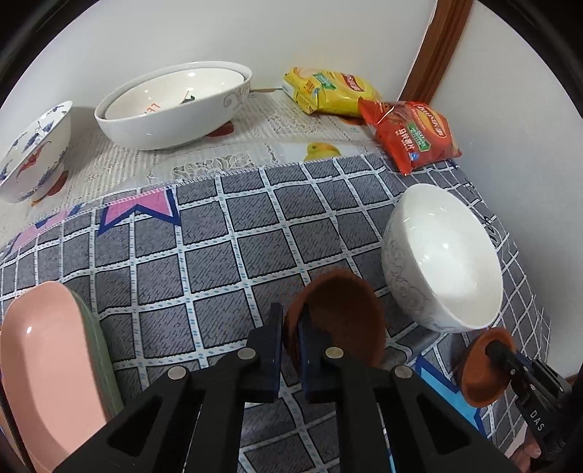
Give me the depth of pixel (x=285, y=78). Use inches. 11 in
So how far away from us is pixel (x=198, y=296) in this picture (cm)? 14 cm
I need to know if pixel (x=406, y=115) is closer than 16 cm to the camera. no
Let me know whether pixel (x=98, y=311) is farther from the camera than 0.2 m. no
